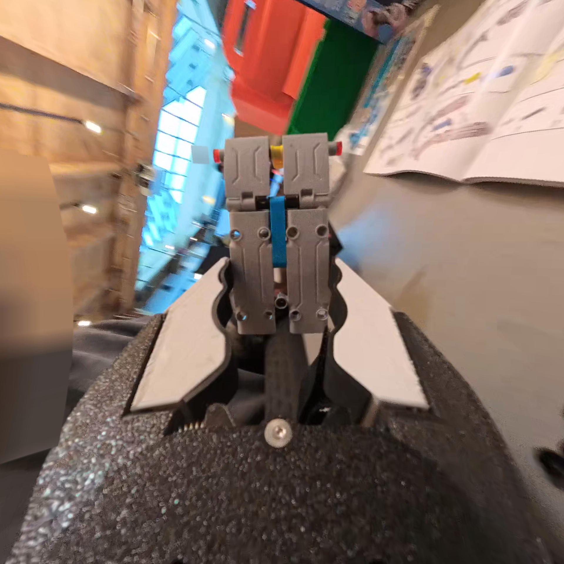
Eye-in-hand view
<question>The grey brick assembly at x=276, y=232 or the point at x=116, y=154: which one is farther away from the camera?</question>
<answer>the point at x=116, y=154</answer>
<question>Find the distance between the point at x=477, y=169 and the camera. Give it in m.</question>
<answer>0.142 m</answer>
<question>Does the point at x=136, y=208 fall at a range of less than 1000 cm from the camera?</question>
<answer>yes</answer>
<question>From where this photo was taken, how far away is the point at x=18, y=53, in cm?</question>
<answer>240.0 cm</answer>
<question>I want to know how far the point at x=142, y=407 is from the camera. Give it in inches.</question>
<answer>2.4 in</answer>
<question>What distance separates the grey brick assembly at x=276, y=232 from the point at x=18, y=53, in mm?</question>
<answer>4189 mm</answer>
